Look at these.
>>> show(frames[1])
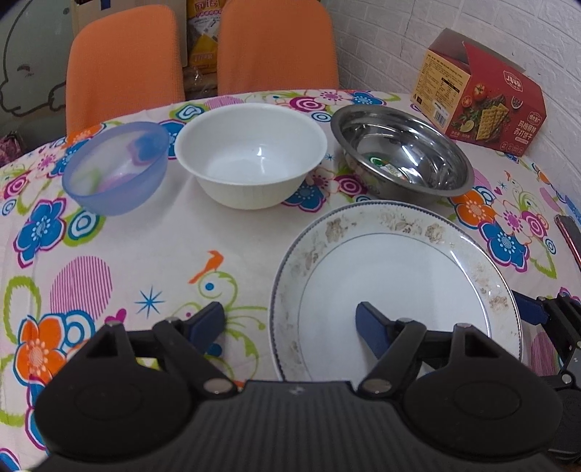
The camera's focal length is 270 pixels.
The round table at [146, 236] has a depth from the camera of 7.2 inches.
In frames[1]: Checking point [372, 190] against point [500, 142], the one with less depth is point [372, 190].
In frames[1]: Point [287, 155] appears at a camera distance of 9.1 inches.
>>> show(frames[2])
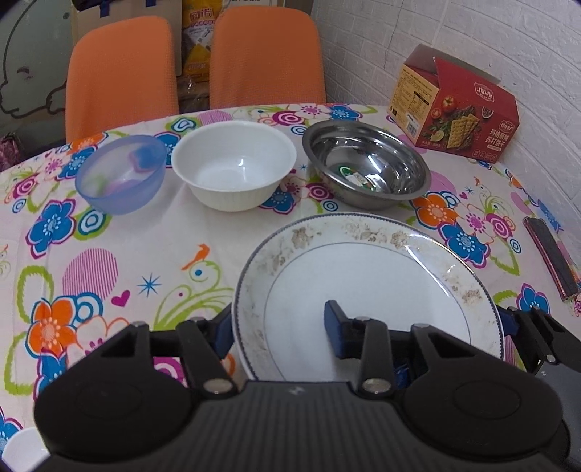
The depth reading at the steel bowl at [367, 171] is 12.1 inches.
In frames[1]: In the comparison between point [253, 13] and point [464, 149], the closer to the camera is point [464, 149].
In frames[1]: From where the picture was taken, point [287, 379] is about 4.5 inches away.
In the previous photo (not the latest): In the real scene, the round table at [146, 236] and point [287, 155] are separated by 5.4 inches, point to point.
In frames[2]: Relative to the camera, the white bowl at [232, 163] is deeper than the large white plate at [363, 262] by 3.5 inches.
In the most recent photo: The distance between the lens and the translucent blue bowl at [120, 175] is 10.2 inches.
